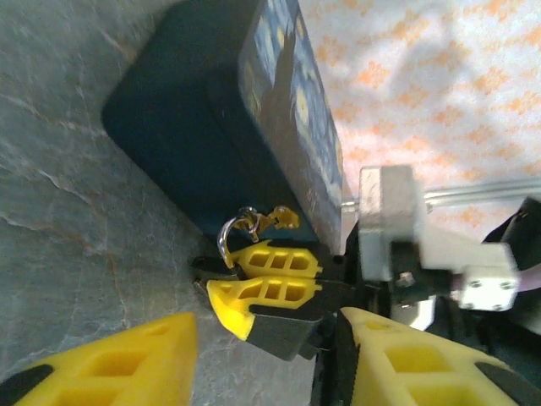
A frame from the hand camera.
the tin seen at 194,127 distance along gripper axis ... 7.1 centimetres
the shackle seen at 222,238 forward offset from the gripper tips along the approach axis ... 8.1 centimetres
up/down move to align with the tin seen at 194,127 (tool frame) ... 4.0 centimetres up
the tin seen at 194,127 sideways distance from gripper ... 3.3 centimetres to the left
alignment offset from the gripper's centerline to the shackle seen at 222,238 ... 2.5 centimetres to the left and 2.1 centimetres down
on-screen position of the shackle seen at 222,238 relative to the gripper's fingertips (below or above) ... above
